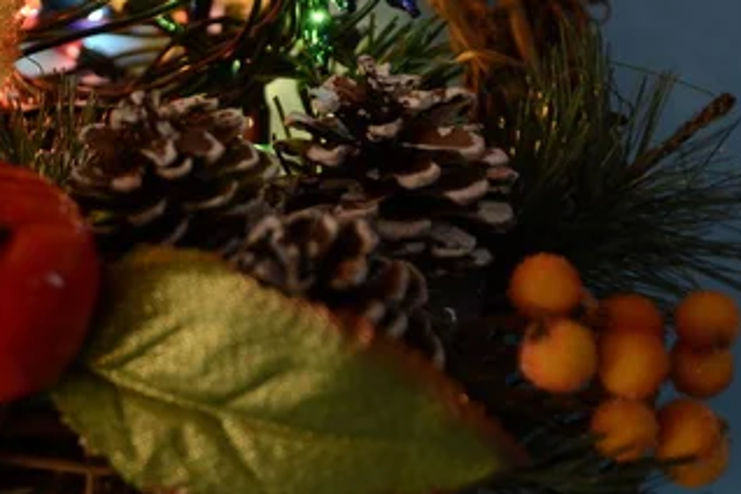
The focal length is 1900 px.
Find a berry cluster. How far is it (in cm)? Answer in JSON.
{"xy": [632, 364], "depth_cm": 36.9}
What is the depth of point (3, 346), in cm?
34.3
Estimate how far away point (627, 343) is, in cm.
37.1
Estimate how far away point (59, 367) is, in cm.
35.5
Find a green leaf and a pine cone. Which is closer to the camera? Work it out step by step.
Green leaf: at (266, 404), depth ≈ 34.8 cm
Pine cone: at (404, 166), depth ≈ 41.0 cm
Compare the depths: 34.8 < 41.0
Answer: green leaf
